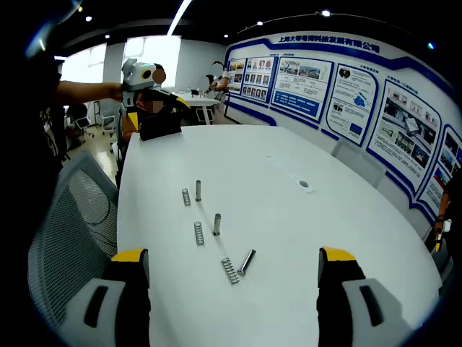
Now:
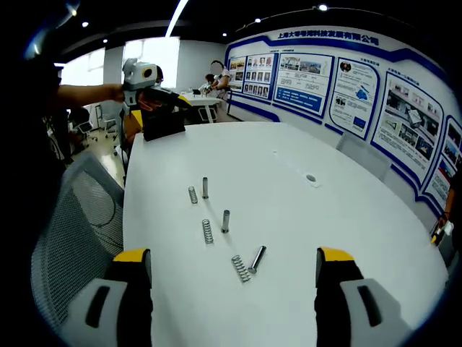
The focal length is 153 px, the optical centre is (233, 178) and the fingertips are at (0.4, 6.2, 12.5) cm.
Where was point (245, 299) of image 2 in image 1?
[236, 301]
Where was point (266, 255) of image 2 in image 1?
[256, 258]
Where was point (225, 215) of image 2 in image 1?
[216, 219]
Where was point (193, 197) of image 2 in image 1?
[186, 199]
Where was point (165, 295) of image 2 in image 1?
[159, 295]
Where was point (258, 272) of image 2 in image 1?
[247, 275]
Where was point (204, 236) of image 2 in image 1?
[196, 238]
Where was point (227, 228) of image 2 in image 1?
[218, 231]
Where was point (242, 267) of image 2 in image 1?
[232, 269]
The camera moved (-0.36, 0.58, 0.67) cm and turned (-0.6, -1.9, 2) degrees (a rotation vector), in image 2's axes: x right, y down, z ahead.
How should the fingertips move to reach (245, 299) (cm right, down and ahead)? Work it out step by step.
Match in image 1: (236, 301)
Lens distortion: too large to triangulate
Depth ≈ 18.7 cm
Right of the camera ≈ 2.0 cm
Down from the camera ≈ 19.3 cm
Offset = (right, down, depth) - fingertips = (2.0, 19.3, 18.7) - (0.4, 6.2, 12.5) = (1.6, 13.1, 6.2) cm
Is that point where the fingertips would close? no
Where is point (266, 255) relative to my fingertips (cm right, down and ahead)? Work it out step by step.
Match in image 1: (256, 258)
Lens distortion: too large to triangulate
Depth ≈ 26.1 cm
Right of the camera ≈ 6.4 cm
Down from the camera ≈ 14.6 cm
Offset = (right, down, depth) - fingertips = (6.4, 14.6, 26.1) - (0.4, 6.2, 12.5) = (6.0, 8.4, 13.6) cm
Is that point where the fingertips would close? no
